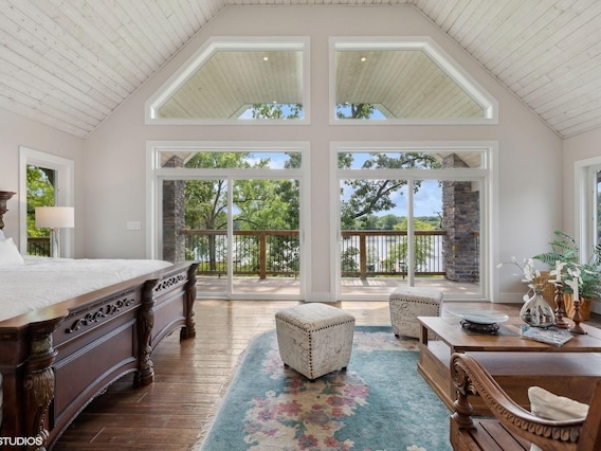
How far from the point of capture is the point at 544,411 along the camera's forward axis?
0.86m

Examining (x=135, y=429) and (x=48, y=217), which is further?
(x=48, y=217)

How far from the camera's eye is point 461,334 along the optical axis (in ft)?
7.18

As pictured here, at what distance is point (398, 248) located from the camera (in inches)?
194

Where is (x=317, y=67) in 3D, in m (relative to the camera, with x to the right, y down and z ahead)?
(0.25, -2.32, 4.67)

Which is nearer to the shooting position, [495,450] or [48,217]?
[495,450]

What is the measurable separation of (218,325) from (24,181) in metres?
2.88

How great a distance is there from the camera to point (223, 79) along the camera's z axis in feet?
15.8

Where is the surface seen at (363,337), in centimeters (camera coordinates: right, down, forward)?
(64, 113, 324)

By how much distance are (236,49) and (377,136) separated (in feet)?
8.11

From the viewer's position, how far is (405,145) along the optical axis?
4.73 metres

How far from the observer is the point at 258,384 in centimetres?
227

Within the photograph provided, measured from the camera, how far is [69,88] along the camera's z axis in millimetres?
3789

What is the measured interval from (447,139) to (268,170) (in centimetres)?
267

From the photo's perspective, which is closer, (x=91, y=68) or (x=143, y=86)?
(x=91, y=68)

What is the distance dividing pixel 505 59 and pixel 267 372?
4778mm

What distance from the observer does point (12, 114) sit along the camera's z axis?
354 cm

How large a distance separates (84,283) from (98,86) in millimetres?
3363

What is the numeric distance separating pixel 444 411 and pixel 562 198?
14.2 feet

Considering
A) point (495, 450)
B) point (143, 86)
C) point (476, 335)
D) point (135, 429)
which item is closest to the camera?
point (495, 450)

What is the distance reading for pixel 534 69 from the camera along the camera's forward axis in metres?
4.02

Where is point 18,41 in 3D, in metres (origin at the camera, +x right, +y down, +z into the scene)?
(-2.71, -1.76, 2.98)

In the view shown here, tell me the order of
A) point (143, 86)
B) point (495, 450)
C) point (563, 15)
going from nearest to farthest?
point (495, 450) → point (563, 15) → point (143, 86)
